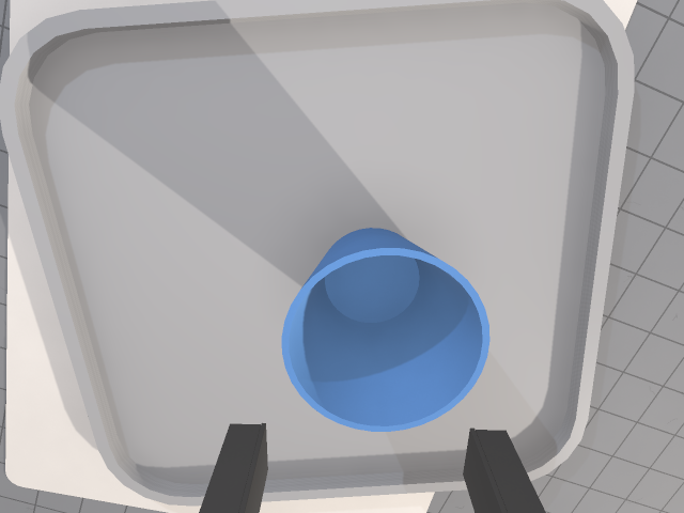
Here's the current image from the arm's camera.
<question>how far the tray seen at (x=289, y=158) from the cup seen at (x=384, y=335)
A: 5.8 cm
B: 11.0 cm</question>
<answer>B</answer>
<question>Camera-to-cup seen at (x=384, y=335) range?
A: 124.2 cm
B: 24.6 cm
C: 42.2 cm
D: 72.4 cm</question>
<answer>B</answer>
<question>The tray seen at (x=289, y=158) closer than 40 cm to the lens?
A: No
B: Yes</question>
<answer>B</answer>
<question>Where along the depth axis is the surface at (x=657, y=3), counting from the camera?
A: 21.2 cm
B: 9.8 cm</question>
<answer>A</answer>
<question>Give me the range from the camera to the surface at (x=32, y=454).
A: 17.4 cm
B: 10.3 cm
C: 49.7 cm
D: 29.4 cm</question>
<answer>D</answer>
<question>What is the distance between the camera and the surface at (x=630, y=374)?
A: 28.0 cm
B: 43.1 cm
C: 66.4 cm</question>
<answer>A</answer>
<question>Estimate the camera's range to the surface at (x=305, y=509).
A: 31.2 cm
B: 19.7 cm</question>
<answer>A</answer>
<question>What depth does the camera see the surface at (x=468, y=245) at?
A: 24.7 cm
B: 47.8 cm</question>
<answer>A</answer>
